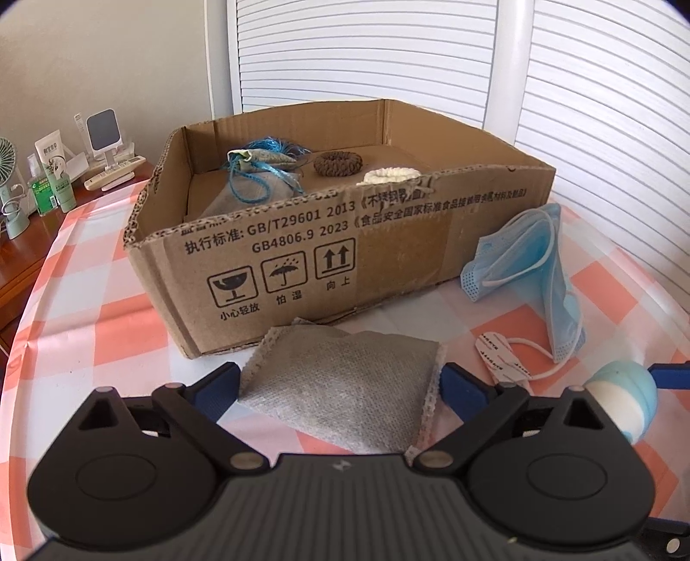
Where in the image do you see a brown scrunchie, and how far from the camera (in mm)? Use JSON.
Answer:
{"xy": [338, 164], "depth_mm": 283}

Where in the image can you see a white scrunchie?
[390, 176]

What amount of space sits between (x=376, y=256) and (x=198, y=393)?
103 mm

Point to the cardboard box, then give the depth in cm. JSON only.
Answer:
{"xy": [387, 242], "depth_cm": 15.5}

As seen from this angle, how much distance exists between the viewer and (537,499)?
42mm

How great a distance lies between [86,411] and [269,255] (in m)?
0.093

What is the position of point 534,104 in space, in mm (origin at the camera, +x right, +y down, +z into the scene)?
(258, -248, 317)

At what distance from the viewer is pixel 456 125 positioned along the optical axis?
0.833 feet

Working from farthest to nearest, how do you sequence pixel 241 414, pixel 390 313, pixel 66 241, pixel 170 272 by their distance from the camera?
pixel 66 241 > pixel 390 313 > pixel 241 414 > pixel 170 272

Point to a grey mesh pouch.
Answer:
[345, 401]

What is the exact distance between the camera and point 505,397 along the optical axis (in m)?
0.086

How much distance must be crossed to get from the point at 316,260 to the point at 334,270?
12mm

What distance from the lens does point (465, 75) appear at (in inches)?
15.24

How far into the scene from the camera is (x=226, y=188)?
227 millimetres

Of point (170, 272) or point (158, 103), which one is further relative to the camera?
point (158, 103)

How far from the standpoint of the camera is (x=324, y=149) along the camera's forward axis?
1.162 ft

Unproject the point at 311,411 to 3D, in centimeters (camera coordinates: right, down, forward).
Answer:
(-1.2, 5.1, 12.8)

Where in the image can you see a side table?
(26, 259)

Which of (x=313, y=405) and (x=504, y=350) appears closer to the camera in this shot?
(x=313, y=405)

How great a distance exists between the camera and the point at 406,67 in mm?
443

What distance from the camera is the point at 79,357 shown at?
15.2 cm

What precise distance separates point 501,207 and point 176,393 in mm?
188
